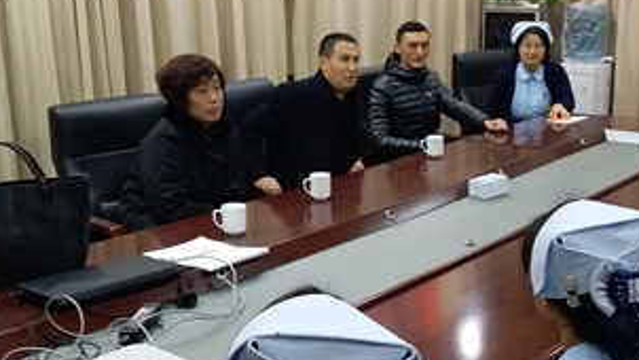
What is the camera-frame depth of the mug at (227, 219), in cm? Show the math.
Edge pixels: (212, 218), (247, 218)
Actual size parallel to the image plane ~ 11.1 cm
Apparent size = 247 - 212 = 35 px
Focal length ~ 860 px
Distance = focal length * actual size / apparent size = 860 * 11.1 / 35 = 272.7 cm
